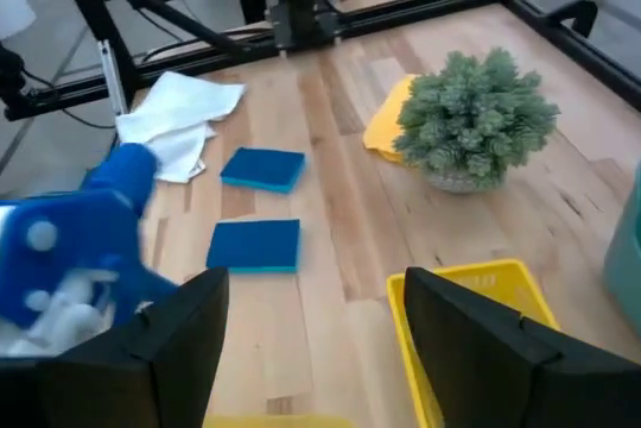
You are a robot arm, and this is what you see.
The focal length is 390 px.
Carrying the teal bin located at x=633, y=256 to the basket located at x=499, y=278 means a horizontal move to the left in the frame.
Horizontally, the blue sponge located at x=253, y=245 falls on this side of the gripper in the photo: left
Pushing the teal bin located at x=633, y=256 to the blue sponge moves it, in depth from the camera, farther
